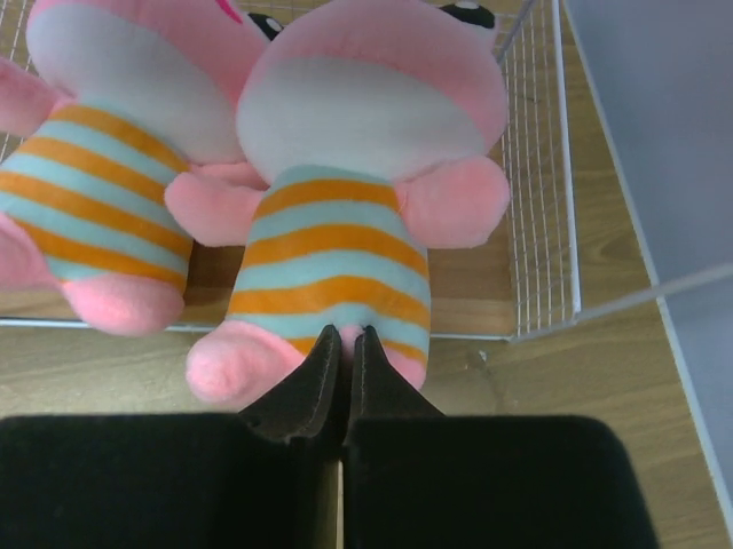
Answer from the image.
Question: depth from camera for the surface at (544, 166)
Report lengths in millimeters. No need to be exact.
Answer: 304

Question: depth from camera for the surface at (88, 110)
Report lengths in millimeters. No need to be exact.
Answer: 190

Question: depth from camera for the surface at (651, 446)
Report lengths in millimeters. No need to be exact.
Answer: 267

